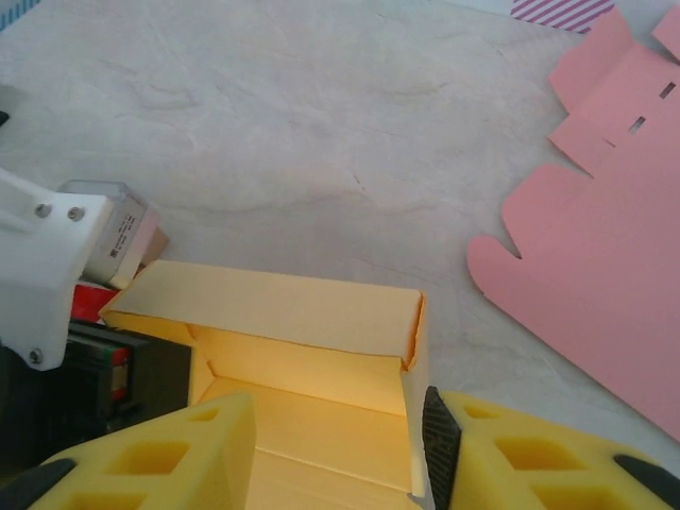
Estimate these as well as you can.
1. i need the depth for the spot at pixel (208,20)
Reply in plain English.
48.2 cm from the camera.
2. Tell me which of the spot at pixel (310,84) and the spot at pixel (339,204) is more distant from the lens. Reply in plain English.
The more distant is the spot at pixel (310,84).
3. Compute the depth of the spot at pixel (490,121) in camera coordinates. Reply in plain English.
That's 36.7 cm.
